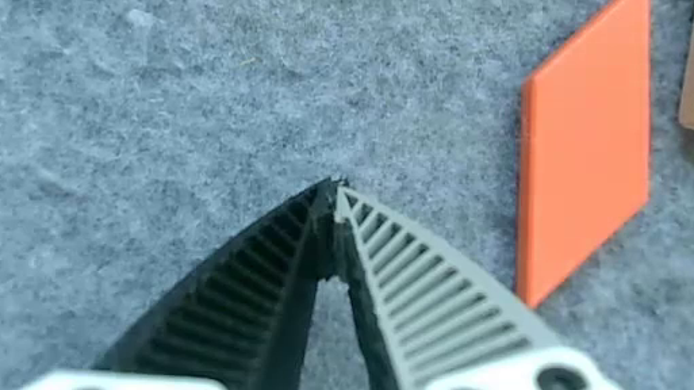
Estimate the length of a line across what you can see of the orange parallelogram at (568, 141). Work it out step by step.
Actual size ≈ 2.6 cm
Opposite edges: (521, 141), (650, 141)
Size in the image = 650 − 521 = 129 px
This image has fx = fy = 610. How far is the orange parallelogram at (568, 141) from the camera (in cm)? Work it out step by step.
Depth = focal length × actual size / size in the image = 610 × 2.6 / 129 = 12.3 cm
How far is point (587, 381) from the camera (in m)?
0.074
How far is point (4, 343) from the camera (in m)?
0.130
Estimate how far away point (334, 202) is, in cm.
12.2
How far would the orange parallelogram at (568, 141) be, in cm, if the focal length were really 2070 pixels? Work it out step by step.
Depth = focal length × actual size / size in the image = 2070 × 2.6 / 129 = 41.7 cm
